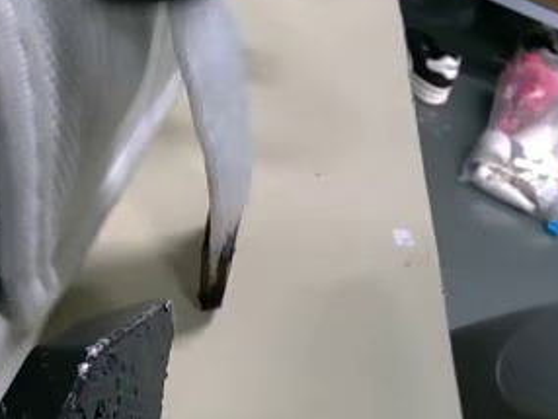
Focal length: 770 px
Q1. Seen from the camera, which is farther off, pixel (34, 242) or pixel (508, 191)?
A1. Pixel (508, 191).

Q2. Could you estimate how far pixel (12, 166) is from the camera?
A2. 3.8 inches.

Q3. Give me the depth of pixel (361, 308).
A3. 6.2 inches.

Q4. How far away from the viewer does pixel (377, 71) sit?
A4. 9.1 inches.

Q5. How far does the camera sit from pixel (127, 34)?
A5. 4.5 inches.

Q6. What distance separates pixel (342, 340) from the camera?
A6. 5.9 inches.

